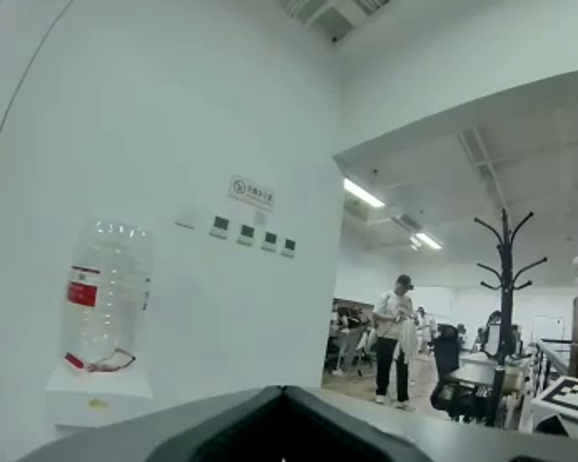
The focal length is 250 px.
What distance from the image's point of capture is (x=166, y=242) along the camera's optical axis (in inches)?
35.99

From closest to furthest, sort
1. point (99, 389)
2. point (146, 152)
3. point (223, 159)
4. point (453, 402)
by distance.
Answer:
point (99, 389), point (146, 152), point (223, 159), point (453, 402)

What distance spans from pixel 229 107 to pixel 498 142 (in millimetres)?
3417

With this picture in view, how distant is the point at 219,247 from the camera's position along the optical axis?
3.449 feet

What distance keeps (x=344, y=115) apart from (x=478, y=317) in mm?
4643

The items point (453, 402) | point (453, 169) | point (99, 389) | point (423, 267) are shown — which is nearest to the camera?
point (99, 389)

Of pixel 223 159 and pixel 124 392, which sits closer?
pixel 124 392

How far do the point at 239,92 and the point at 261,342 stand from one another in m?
1.27

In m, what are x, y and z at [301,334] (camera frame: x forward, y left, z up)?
(1.250, -0.068, -0.544)

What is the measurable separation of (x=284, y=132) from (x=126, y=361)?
1.32 meters

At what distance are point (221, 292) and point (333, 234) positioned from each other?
78.6cm

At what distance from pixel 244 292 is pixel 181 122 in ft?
2.65

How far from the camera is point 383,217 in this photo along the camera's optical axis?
13.747 ft

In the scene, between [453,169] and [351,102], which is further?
[453,169]

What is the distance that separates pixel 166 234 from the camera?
92.0cm

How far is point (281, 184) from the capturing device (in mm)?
1323

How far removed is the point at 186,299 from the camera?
0.92 m

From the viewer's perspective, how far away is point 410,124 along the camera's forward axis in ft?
4.10

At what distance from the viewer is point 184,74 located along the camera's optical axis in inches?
41.91

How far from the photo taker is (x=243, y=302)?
1073 millimetres

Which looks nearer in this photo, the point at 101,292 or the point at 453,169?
the point at 101,292

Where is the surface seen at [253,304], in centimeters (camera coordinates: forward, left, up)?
(110.5, 16.4, -33.4)

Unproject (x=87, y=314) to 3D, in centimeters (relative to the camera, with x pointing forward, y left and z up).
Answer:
(56.1, 56.3, -21.8)
